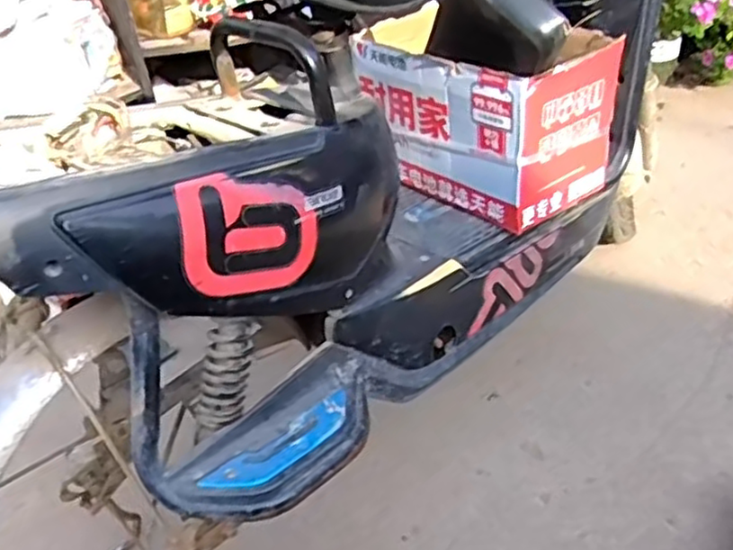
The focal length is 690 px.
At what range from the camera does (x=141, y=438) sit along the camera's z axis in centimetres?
55.7

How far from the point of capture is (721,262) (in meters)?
1.261

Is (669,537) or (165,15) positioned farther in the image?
(165,15)

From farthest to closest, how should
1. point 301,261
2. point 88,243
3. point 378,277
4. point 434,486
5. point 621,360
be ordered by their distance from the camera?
point 621,360 > point 434,486 > point 378,277 > point 301,261 > point 88,243

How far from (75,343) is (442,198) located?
1.710ft

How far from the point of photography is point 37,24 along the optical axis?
1.346 m

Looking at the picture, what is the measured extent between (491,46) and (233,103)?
0.955 feet

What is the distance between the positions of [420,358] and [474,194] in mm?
243

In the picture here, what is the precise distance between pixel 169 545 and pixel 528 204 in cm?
61.6

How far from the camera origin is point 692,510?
882mm

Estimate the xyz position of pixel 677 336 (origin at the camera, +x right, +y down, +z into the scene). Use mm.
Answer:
(530, 104, 1158)

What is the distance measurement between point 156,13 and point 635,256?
1.108 meters

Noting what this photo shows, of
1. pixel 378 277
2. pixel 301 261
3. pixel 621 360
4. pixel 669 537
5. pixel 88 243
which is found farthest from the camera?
pixel 621 360

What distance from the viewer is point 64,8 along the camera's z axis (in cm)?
140.6

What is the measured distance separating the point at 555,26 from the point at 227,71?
34.1 centimetres

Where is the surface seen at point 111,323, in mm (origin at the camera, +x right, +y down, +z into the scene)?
(-218, 42, 603)

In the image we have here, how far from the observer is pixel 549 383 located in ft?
3.644

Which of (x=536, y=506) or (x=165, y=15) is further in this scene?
(x=165, y=15)

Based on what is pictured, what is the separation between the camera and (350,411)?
0.664 m

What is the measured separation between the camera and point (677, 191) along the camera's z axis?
142.4cm

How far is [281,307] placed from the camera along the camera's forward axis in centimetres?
60.2

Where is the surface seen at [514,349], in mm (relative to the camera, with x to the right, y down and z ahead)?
(256, 129, 1184)

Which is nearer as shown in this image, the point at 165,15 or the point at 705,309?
the point at 705,309
